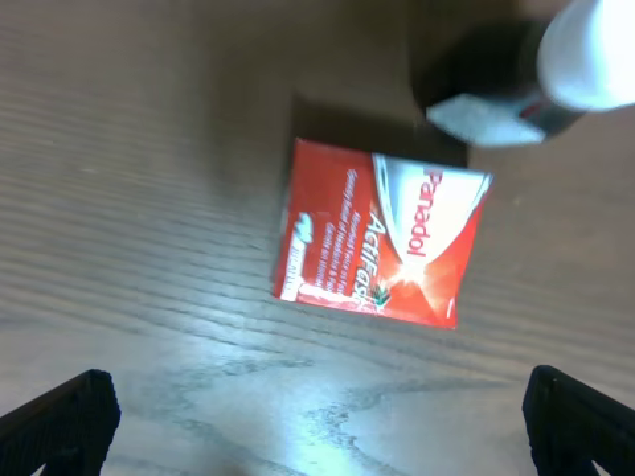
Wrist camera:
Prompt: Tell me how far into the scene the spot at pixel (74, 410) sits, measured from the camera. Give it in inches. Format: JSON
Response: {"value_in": 3.3}

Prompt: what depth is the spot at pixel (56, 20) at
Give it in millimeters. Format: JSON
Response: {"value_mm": 188}

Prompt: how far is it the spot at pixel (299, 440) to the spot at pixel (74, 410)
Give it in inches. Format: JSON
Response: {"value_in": 6.9}

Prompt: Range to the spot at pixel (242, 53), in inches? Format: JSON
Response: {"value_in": 7.7}

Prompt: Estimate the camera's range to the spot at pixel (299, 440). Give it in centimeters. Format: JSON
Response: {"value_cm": 23.5}

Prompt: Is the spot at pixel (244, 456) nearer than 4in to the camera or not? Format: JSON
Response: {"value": false}

